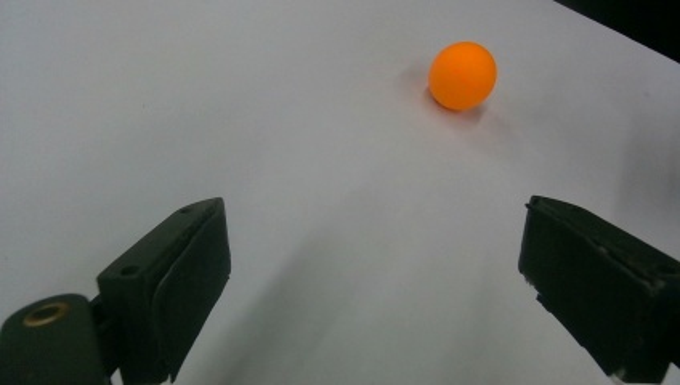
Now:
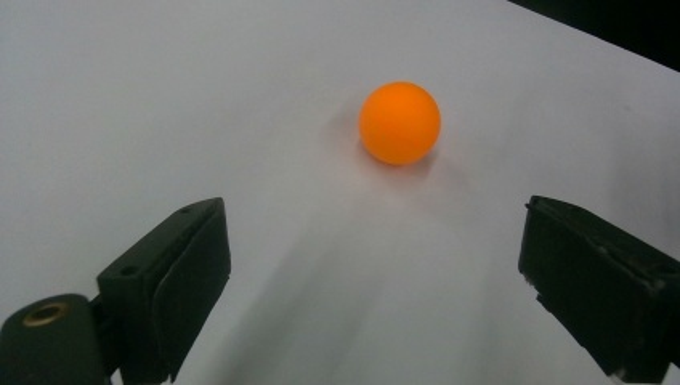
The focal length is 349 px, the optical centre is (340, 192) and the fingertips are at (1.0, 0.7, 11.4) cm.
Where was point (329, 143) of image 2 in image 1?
[400, 90]
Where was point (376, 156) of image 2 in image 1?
[440, 101]
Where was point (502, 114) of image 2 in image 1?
[542, 86]
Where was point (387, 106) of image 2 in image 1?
[454, 60]
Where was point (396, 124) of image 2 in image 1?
[463, 72]
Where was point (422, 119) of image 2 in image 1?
[484, 70]
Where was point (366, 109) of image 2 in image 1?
[436, 62]
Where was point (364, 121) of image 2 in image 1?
[434, 71]
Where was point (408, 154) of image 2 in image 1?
[469, 99]
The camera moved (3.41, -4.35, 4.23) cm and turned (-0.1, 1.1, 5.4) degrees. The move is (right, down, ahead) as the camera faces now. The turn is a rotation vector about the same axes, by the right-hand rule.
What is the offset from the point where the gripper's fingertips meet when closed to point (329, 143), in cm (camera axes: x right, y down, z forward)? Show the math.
Same point in image 1: (400, 90)
Lens distortion: small
Corrected for the turn = (400, 90) rotated by (0.1, -1.1, -5.4) degrees = (383, 85)
Disparity in y = 85 - 143 = -58 px
Pixels from centre = 85 - 192 = -107 px
Depth = (focal length * move down - pixels from centre * move ahead) / disparity = (349 * (-4.35) - (-107) * 4.23) / (-58) = (-1518.15 - (-452.61)) / (-58) = -1065.54 / (-58) = 18.4 cm
Right of the camera = (x - centre x) * depth / focal length = (329 - 340) * 18.4 / 349 = -0.6 cm
Down from the camera = (y - centre y) * depth / focal length = (143 - 192) * 18.4 / 349 = -2.6 cm
From the fingertips = (right, down, depth) - fingertips = (-0.6, -2.6, 18.4) - (1.0, 0.7, 11.4) = (-1.6, -3.3, 7.0) cm
Between the fingers? no
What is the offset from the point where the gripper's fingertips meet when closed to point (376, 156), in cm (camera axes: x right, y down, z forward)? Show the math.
Same point in image 1: (440, 101)
Lens distortion: small
Corrected for the turn = (440, 101) rotated by (0.1, -1.1, -5.4) degrees = (424, 92)
Disparity in y = 92 - 156 = -64 px
Pixels from centre = 92 - 192 = -100 px
Depth = (focal length * move down - pixels from centre * move ahead) / disparity = (349 * (-4.35) - (-100) * 4.23) / (-64) = (-1518.15 - (-423)) / (-64) = -1095.15 / (-64) = 17.1 cm
Right of the camera = (x - centre x) * depth / focal length = (376 - 340) * 17.1 / 349 = 1.8 cm
Down from the camera = (y - centre y) * depth / focal length = (156 - 192) * 17.1 / 349 = -1.8 cm
From the fingertips = (right, down, depth) - fingertips = (1.8, -1.8, 17.1) - (1.0, 0.7, 11.4) = (0.8, -2.5, 5.7) cm
Between the fingers? no
